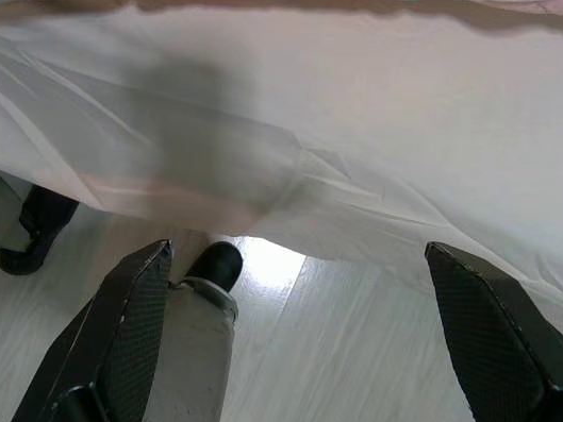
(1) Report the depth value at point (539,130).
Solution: 24.4 cm
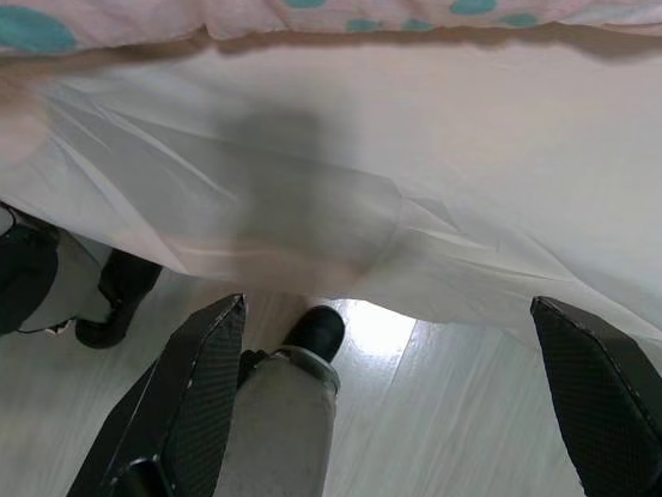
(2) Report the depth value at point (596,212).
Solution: 23.0 cm
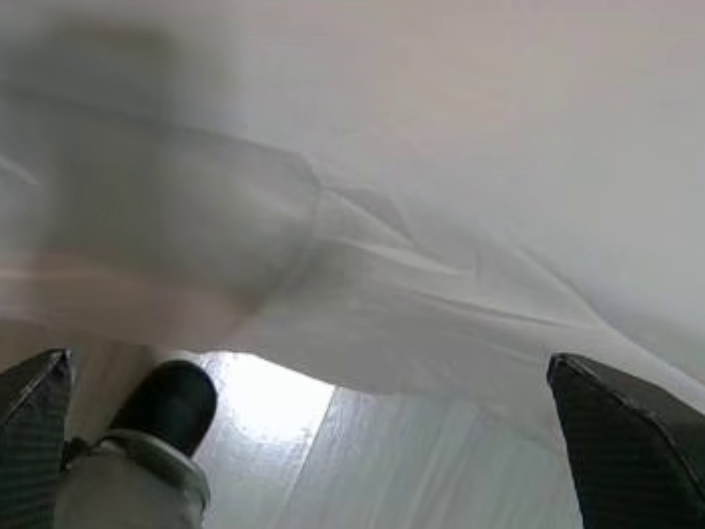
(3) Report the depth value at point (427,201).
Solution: 23.9 cm
